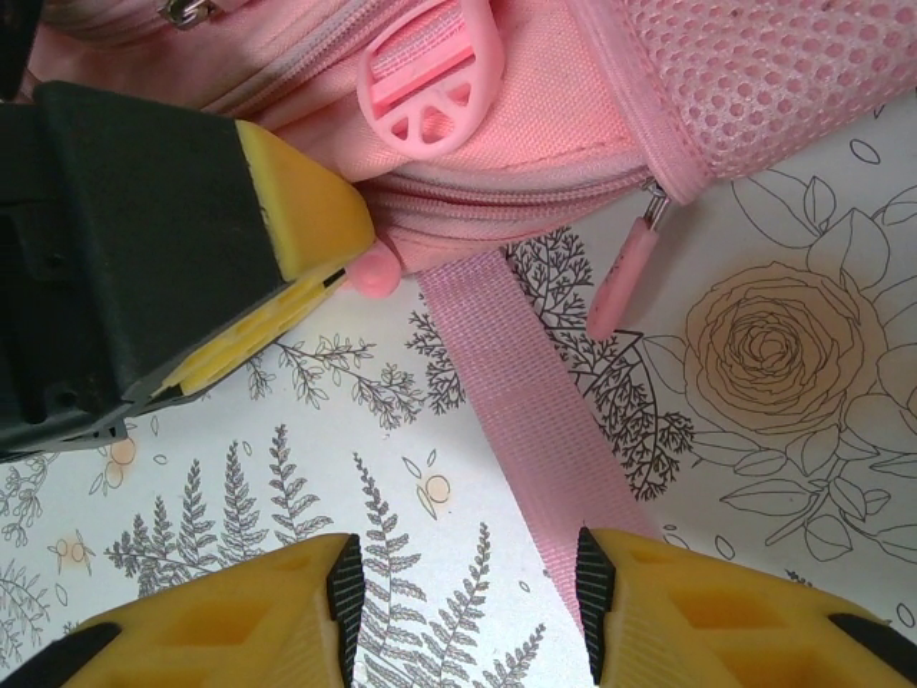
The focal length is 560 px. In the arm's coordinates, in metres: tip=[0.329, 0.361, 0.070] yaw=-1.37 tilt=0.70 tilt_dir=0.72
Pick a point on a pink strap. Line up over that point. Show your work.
Pink strap: at (530, 430)
Where the gripper would land: (546, 513)
Error right in the picture ≈ -0.003 m
Error up in the picture ≈ 0.020 m
Picture right, in the arm's axes = (cos(yaw), sin(yaw)) = (cos(-1.37), sin(-1.37)) = (0.199, -0.980)
Picture up, in the arm's axes = (-sin(yaw), cos(yaw)) = (0.980, 0.199)
Move = error right · picture right + error up · picture up = -0.003 · (0.199, -0.980) + 0.020 · (0.980, 0.199) = (0.019, 0.007) m
Target = tip + move = (0.329, 0.361) + (0.019, 0.007) = (0.348, 0.368) m
Distance to move = √(0.019² + 0.007²) = 0.02025 m
Lined up to begin with (within 0.02 m)? 0.02025 ≥ 0.02, so no
